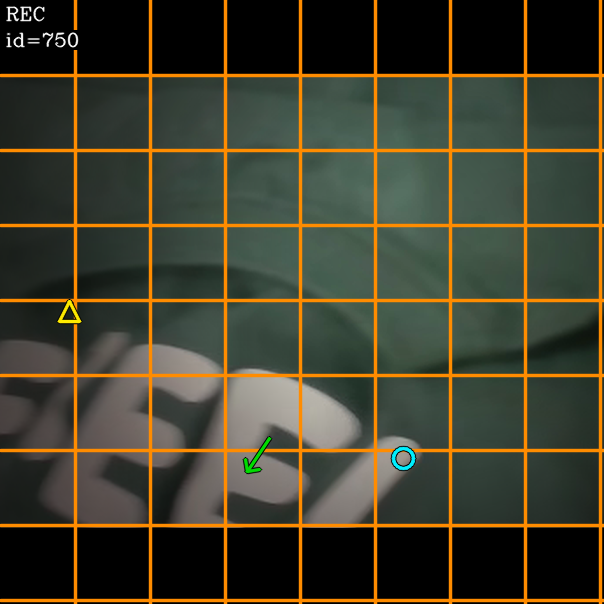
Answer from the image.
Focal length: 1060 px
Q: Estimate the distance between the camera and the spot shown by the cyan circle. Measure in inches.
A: About 10.9in
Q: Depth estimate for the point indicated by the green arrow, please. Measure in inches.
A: About 11.7in
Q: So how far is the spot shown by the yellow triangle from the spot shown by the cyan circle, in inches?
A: About 5.5in
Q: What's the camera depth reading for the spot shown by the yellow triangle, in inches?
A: About 14.3in
